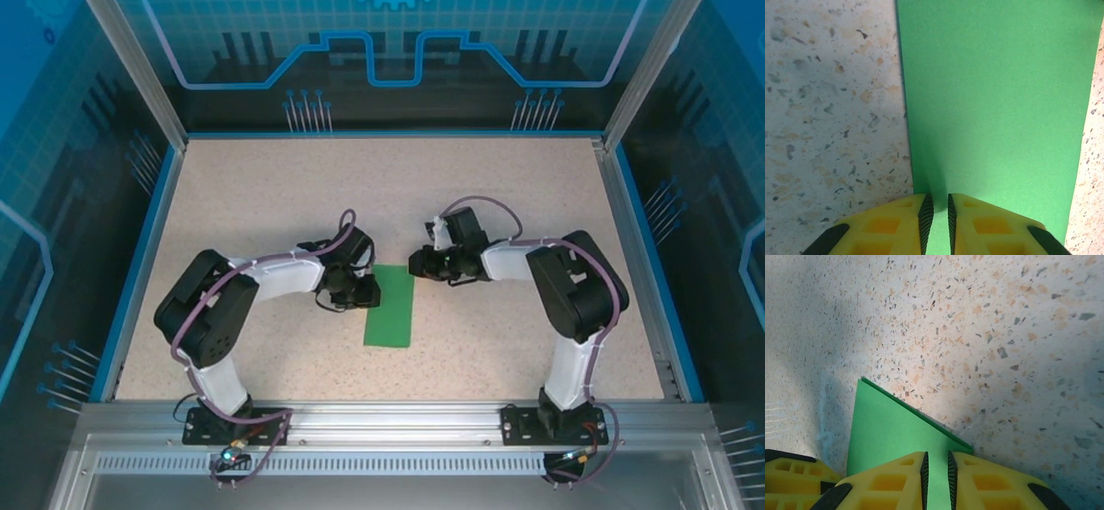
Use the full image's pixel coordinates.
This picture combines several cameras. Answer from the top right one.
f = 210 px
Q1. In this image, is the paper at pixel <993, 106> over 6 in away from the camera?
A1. No

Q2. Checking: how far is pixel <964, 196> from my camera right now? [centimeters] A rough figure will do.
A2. Close to 8 cm.

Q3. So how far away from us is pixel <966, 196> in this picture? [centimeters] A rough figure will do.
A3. Approximately 8 cm.

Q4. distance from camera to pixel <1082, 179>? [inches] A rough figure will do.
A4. Somewhere near 5 in.

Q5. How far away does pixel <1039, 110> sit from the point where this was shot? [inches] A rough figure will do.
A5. Depth: 4 in.

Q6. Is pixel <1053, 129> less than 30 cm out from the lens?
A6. Yes

